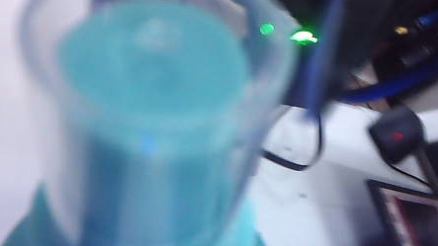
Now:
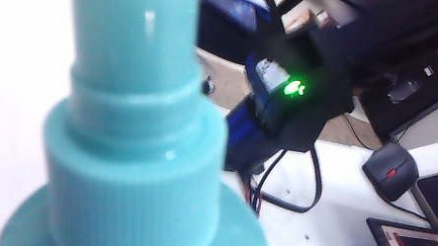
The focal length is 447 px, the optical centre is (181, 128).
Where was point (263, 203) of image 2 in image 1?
[262, 160]
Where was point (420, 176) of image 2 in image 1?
[427, 140]
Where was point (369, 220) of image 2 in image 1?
[369, 182]
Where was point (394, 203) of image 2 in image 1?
[397, 166]
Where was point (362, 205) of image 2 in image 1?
[363, 166]
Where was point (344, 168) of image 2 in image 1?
[349, 128]
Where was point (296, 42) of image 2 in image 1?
out of view
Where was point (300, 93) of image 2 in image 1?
[306, 44]
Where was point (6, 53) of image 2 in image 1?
out of view
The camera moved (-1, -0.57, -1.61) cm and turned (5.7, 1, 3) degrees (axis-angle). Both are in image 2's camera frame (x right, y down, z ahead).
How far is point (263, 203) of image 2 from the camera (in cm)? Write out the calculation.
In image 1: (262, 160)
Lens distortion: small
Without the rotation = (262, 160) rotated by (-5.7, -1, -3) degrees = (258, 201)
Parallax in x = 258 - 263 = -5 px, too small to triangulate
Depth by eye ≈ 45.2 cm
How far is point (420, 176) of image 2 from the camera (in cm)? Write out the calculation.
In image 1: (427, 140)
Lens distortion: small
Without the rotation = (427, 140) rotated by (-5.7, -1, -3) degrees = (420, 172)
Parallax in y = 172 - 176 = -4 px, too small to triangulate
Depth by eye ≈ 63.4 cm
